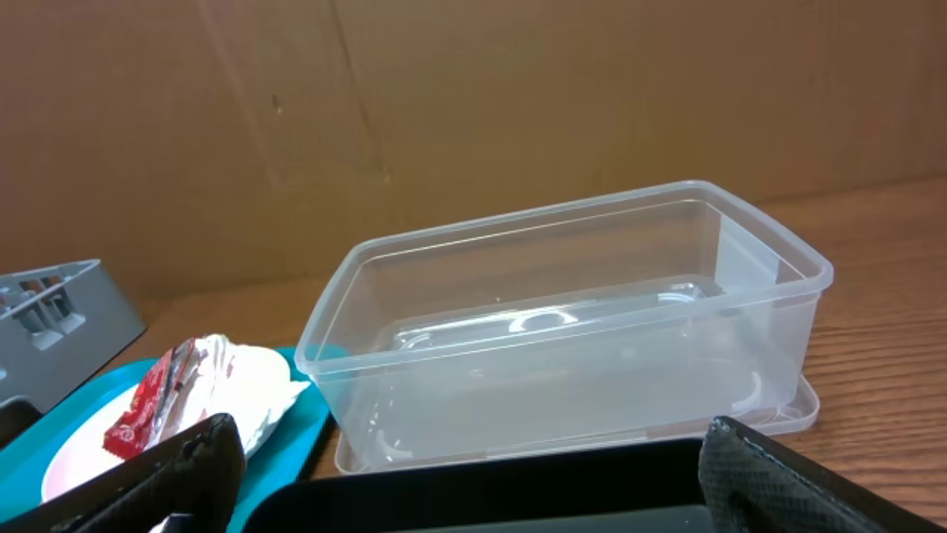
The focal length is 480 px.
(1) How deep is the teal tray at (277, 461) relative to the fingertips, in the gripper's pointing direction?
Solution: Approx. 18.9 centimetres.
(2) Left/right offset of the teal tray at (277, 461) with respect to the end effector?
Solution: Left 14.4 centimetres.
